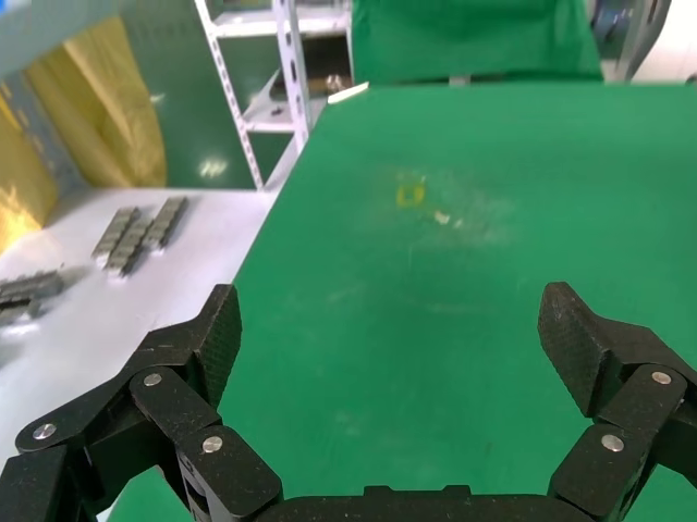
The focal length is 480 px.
Which lies at the greater depth: pixel (511, 241) or pixel (396, 454)? -> Pixel (511, 241)
What's the range from the camera to pixel (142, 261)? -> Approximately 0.703 m
distance camera pixel (396, 81) -> Approximately 1.313 m
